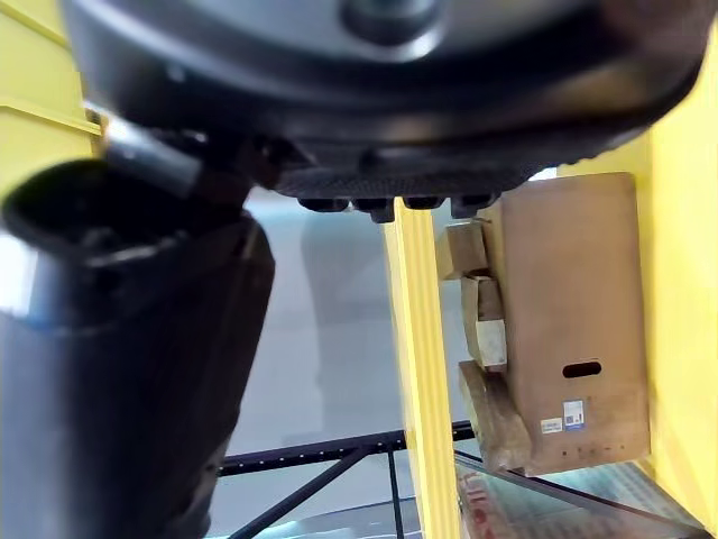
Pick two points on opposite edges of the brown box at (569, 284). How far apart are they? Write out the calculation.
Actual size ~ 62.8 cm
Opposite edges: (555, 180), (593, 464)
Apparent size = sqrt((593 - 555)**2 + (464 - 180)**2) = 287 px
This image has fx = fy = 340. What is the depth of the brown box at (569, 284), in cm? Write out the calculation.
Depth = focal length * actual size / apparent size = 340 * 62.8 / 287 = 74.4 cm
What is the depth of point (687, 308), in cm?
58.1
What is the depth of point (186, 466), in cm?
6.6
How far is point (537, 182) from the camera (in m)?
0.673
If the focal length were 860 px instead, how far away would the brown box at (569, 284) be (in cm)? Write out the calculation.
Depth = focal length * actual size / apparent size = 860 * 62.8 / 287 = 188.2 cm
